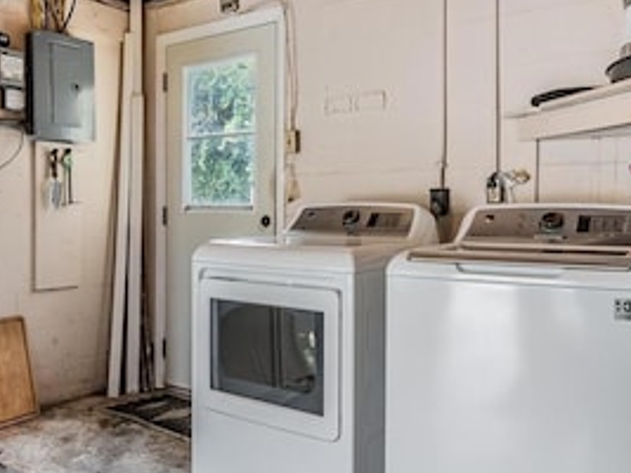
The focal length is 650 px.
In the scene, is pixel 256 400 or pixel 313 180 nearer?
pixel 256 400

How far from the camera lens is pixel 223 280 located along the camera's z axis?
2.41 meters

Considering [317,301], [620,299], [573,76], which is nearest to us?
[620,299]

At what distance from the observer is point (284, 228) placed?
126 inches

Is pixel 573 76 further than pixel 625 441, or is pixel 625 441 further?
pixel 573 76

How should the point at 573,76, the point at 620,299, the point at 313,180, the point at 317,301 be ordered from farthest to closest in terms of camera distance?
the point at 313,180, the point at 573,76, the point at 317,301, the point at 620,299

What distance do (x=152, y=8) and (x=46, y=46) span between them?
32.8 inches

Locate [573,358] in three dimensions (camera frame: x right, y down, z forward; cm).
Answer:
(66, 32, 179)

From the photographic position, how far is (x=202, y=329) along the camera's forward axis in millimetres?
2438

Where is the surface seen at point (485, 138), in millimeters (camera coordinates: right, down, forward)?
(713, -424, 2896)

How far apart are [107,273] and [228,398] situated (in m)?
1.81

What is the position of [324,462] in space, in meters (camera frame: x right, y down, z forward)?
(0.02, 0.74, 2.18)

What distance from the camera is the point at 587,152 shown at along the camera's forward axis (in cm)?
267

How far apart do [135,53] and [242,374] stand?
2.36 metres

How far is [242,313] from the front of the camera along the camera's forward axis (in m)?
2.39

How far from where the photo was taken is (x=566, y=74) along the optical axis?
271 cm

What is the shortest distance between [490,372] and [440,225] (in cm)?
116

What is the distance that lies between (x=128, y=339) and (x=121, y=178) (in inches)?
38.2

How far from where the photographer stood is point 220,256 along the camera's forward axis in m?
2.40

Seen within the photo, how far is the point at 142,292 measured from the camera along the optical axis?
12.9 ft

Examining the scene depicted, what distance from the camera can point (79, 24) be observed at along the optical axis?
11.9 ft

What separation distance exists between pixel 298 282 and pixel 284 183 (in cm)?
132

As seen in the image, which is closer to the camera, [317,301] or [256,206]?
[317,301]
